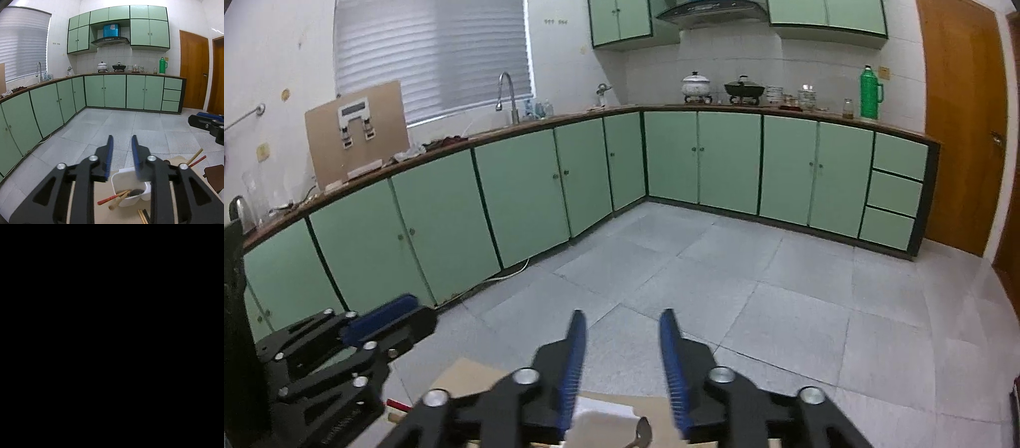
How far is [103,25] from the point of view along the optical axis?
1.86 m

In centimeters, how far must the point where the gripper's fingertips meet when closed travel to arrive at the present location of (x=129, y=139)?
125.5

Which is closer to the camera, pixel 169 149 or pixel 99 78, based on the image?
pixel 169 149

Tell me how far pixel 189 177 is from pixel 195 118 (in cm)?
11.2

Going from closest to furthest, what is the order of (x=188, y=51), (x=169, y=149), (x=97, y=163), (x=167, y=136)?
(x=97, y=163) < (x=169, y=149) < (x=167, y=136) < (x=188, y=51)

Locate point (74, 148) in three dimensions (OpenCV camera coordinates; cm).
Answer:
(-47.6, 43.9, 120.2)

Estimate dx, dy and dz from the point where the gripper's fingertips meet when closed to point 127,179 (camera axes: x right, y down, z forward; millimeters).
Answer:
(23, 133, 97)

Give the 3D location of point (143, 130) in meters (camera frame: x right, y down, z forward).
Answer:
(0.462, 0.276, 1.509)

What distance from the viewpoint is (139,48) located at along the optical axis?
6.577ft

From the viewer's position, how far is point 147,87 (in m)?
1.92

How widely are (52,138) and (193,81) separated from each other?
125.53 inches

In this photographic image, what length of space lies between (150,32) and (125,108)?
1702 millimetres

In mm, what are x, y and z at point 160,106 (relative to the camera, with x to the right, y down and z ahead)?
(978, -120, 1984)

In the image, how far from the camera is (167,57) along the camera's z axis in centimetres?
199.8

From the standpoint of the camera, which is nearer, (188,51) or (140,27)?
(140,27)

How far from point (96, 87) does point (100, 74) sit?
0.979ft

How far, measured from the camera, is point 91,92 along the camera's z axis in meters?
2.32

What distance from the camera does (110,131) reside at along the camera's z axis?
5.003ft

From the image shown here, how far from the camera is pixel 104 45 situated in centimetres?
216.3

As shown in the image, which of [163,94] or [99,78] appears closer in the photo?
[163,94]

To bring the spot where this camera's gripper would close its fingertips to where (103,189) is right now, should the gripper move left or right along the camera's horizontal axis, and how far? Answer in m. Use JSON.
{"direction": "left", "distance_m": 0.048}

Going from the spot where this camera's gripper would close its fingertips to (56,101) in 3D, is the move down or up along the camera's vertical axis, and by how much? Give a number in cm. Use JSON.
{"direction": "up", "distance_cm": 20.7}

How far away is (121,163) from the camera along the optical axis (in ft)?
3.21

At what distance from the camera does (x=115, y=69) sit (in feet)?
7.21

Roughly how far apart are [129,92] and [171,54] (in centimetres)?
143.8

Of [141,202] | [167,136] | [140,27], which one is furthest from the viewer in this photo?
[140,27]

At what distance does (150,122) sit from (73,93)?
150.9 cm
